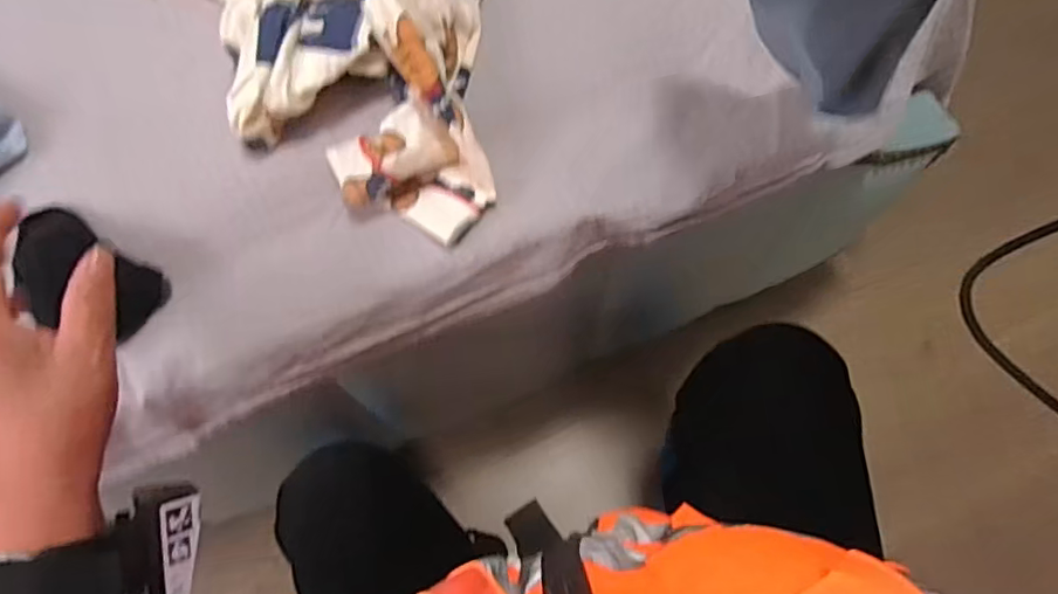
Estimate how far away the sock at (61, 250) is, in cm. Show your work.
Opposite edges: (13, 233), (146, 324)
True size ≈ 10.5 cm
Size in pixels = sqrt((146 - 13)^2 + (324 - 233)^2) = 161 px
Focal length ≈ 660 px
Depth = focal length * true size / size in pixels = 660 * 10.5 / 161 = 43.0 cm
